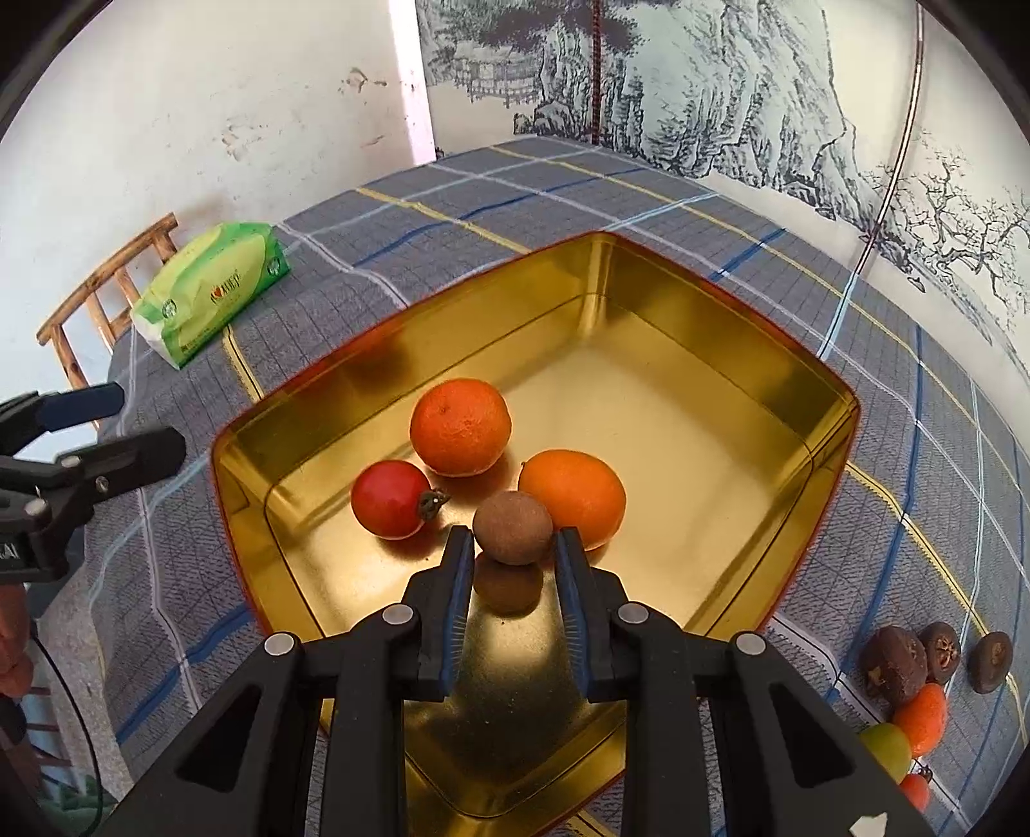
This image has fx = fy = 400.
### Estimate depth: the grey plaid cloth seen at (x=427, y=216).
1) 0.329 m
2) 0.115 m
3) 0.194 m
1) 0.329 m

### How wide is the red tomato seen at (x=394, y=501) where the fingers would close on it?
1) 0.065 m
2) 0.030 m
2) 0.030 m

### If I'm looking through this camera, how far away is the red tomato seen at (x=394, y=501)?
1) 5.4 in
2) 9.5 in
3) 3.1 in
1) 5.4 in

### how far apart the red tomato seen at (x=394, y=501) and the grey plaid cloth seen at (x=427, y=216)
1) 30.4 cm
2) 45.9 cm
1) 30.4 cm

